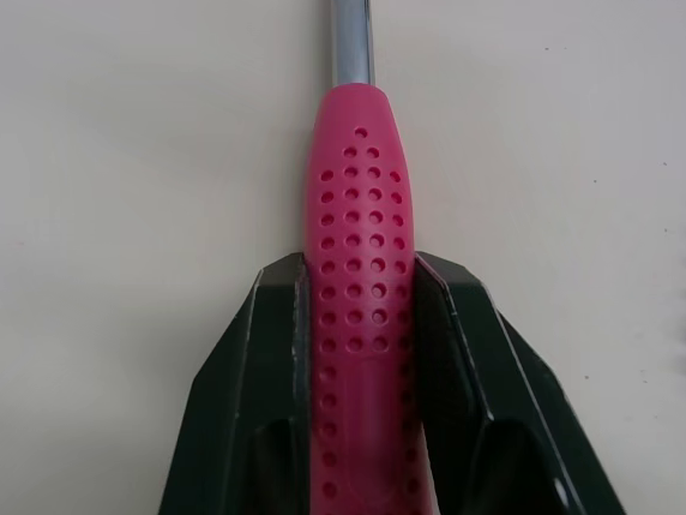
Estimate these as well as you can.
**Question:** Compute the depth of the hammer near (361, 208) in camera coordinates.
A. 33.9 cm
B. 8.8 cm
C. 17.3 cm
D. 4.5 cm
**Answer:** B

**Question:** Compute the depth of the spot at (308, 313) in camera coordinates.
A. 15.8 cm
B. 7.6 cm
**Answer:** B

**Question:** Compute the depth of the spot at (377, 305) in camera coordinates.
A. 20.7 cm
B. 13.0 cm
C. 8.2 cm
**Answer:** C

**Question:** Compute the depth of the spot at (317, 444) in camera coordinates.
A. 12.8 cm
B. 21.2 cm
C. 4.6 cm
D. 7.7 cm
**Answer:** D

**Question:** Compute the depth of the spot at (235, 225) in camera coordinates.
A. 4.8 cm
B. 9.9 cm
**Answer:** B

**Question:** Compute the depth of the spot at (245, 130) in camera coordinates.
A. 10.7 cm
B. 5.5 cm
**Answer:** A

**Question:** Please tell me the depth of the spot at (390, 389) as seen from the camera.
A. 7.9 cm
B. 5.0 cm
C. 12.6 cm
**Answer:** A

